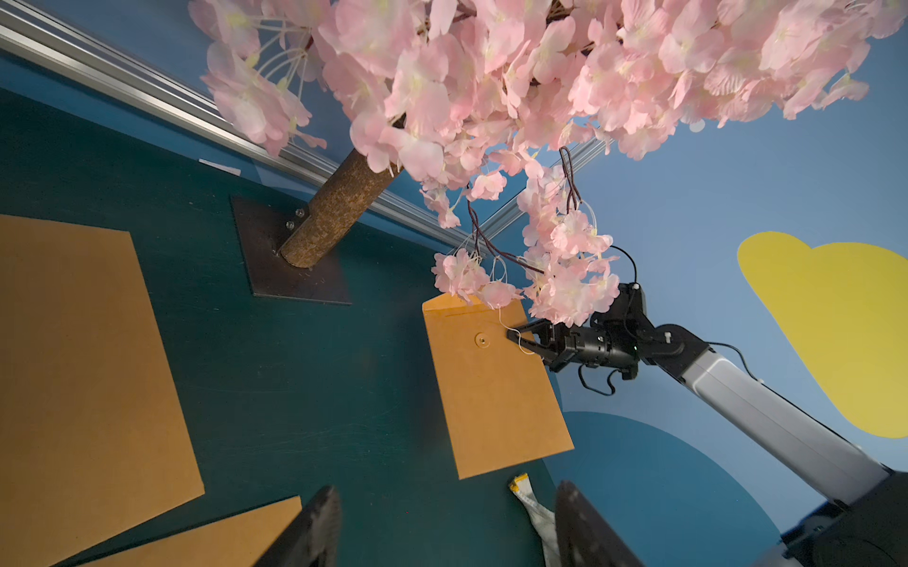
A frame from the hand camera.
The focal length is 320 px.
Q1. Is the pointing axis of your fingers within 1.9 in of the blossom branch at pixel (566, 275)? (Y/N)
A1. N

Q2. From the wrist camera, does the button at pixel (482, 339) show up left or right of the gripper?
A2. right

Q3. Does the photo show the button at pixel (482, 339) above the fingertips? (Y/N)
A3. Y

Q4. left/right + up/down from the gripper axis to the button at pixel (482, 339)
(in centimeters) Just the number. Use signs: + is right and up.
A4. [5.3, -17.7]

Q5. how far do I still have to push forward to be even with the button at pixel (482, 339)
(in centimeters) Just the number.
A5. 35.8

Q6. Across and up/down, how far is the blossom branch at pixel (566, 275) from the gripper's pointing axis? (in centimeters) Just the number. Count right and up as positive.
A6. [11.2, -2.2]

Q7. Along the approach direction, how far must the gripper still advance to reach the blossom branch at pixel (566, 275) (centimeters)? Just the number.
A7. 21.7

